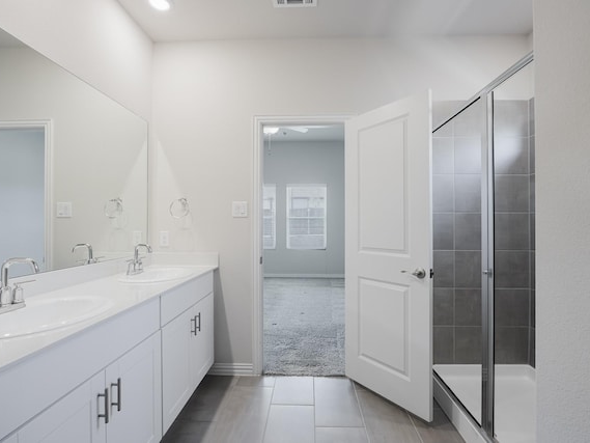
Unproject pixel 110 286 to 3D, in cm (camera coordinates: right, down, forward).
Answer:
(-99, 35, 174)

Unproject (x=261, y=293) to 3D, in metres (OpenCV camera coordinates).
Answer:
(-0.26, 0.58, 2.58)

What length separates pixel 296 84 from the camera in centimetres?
253

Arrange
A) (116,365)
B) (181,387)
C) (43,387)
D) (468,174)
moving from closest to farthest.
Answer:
(43,387) → (116,365) → (181,387) → (468,174)

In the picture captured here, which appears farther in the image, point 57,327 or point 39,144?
point 39,144

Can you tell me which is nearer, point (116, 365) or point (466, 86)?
point (116, 365)

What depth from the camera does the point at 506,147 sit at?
201cm

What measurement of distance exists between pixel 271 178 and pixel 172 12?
467cm

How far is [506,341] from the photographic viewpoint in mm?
1995

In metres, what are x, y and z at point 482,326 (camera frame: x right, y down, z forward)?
(1.05, 0.58, 1.77)

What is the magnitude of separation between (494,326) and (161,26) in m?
2.97

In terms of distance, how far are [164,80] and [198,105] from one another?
1.14ft

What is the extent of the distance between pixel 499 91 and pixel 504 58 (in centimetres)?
64

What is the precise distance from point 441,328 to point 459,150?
1.30 metres

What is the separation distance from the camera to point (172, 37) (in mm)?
2535

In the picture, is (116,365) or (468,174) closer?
(116,365)

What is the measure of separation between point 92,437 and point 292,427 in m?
1.11

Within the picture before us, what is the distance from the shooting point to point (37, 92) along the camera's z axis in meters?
1.54

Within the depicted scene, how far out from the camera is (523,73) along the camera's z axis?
2287 mm

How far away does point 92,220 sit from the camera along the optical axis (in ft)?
6.30

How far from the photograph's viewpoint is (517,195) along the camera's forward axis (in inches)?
80.1

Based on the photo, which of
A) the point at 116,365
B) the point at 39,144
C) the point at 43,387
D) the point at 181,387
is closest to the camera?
the point at 43,387

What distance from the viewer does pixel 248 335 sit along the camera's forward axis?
2520mm
